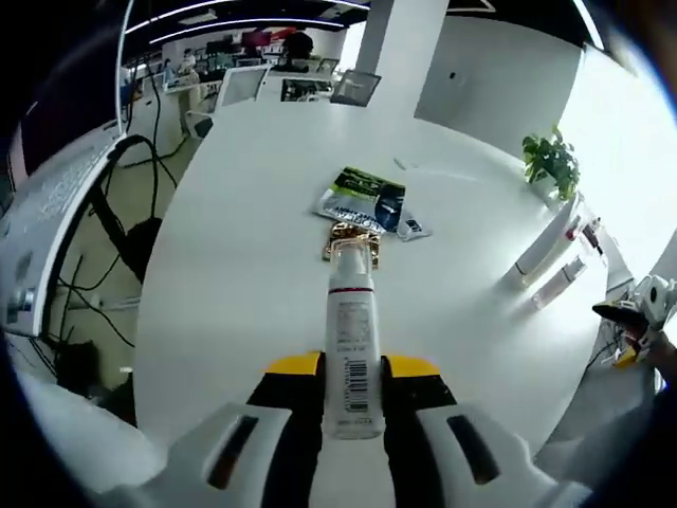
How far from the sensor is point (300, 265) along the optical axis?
23.9 centimetres

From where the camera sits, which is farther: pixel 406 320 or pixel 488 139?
pixel 488 139

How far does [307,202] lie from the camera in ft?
1.018

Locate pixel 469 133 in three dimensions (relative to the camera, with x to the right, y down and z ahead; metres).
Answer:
(1.727, -1.637, 2.363)

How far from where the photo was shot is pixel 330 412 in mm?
86

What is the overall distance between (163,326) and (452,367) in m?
0.293

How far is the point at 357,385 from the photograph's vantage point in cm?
9.3

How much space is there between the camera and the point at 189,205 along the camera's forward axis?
26.7cm

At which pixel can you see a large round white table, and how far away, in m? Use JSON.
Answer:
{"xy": [243, 276], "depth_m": 0.216}

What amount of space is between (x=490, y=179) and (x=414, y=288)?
604 millimetres

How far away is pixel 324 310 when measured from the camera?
21.0 cm

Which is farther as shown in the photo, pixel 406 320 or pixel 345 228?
pixel 345 228

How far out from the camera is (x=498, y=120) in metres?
1.880

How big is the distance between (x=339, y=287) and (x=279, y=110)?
74.6 centimetres

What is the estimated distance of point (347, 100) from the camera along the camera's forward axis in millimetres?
1740

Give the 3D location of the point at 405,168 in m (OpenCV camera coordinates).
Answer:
(0.139, -0.188, 0.454)

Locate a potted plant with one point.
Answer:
(552, 164)

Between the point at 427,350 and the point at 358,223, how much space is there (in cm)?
18.0
